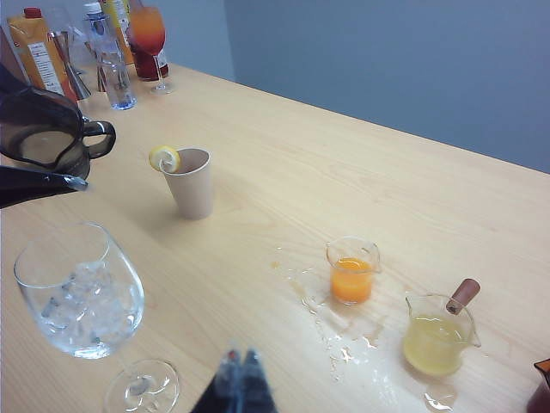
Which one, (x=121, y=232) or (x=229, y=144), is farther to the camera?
(x=229, y=144)

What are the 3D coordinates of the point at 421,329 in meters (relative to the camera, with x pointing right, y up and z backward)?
(0.150, -0.131, -0.417)

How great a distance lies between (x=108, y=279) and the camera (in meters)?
0.307

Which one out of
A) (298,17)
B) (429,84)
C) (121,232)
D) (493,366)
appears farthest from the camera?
(298,17)

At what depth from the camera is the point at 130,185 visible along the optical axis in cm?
70.0

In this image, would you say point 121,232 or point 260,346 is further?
point 121,232

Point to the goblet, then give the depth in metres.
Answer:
(82, 293), 0.293 metres

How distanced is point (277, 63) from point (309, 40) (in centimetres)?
21.5

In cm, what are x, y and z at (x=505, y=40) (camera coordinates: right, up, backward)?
(63.7, 46.6, -110.5)

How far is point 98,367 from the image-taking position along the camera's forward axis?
0.423 metres

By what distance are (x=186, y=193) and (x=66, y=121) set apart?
0.286 meters

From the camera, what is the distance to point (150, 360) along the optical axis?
427mm

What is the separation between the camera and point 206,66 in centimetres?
179.1

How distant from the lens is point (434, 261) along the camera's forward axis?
1.686ft

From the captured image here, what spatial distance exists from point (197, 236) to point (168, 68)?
2.615 feet

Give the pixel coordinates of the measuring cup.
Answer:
(43, 129)

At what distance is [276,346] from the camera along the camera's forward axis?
1.413ft

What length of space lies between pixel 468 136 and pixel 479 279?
96.8 cm

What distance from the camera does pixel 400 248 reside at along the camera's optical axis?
1.760 feet
